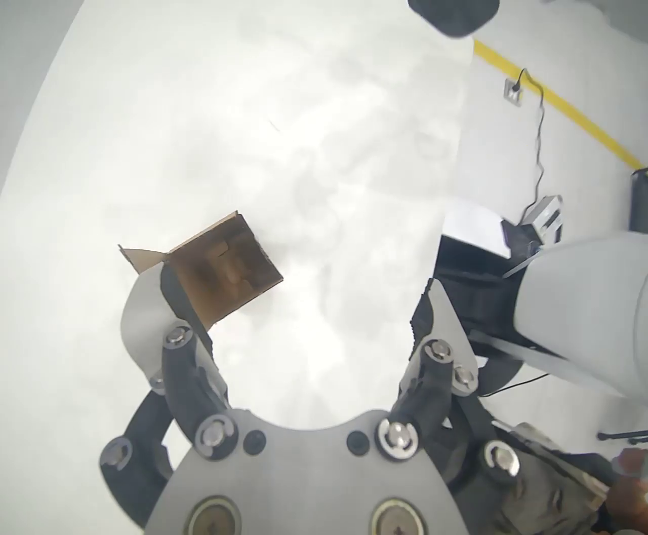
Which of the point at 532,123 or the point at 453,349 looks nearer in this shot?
the point at 453,349

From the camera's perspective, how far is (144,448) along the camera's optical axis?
6.9 centimetres

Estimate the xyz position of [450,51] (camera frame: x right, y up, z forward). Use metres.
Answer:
(0.254, 0.397, 0.404)

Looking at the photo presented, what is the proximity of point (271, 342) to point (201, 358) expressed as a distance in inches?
10.31

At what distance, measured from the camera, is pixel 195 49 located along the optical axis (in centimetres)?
30.7

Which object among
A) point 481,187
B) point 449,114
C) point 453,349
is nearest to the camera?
point 453,349

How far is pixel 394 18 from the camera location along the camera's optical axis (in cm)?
37.6

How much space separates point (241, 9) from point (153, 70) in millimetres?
158

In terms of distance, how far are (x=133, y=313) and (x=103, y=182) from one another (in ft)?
0.988

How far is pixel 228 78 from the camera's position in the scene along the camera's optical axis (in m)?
0.318

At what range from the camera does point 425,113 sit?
39.1cm

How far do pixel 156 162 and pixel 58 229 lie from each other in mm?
141

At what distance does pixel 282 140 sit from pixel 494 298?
71.9 cm

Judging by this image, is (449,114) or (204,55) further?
(449,114)

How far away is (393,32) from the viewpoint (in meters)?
0.376

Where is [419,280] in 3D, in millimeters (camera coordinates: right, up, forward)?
(180, -13, 392)

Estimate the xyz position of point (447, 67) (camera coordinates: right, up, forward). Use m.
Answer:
(0.243, 0.362, 0.402)

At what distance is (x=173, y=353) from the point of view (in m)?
0.079

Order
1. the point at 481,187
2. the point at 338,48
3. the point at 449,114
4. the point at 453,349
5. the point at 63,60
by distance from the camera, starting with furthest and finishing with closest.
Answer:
the point at 481,187 → the point at 449,114 → the point at 338,48 → the point at 63,60 → the point at 453,349

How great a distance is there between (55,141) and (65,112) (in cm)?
3.9

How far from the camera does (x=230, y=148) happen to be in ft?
1.050

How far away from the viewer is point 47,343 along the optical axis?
0.878ft

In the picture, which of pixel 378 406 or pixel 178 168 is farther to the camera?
pixel 378 406
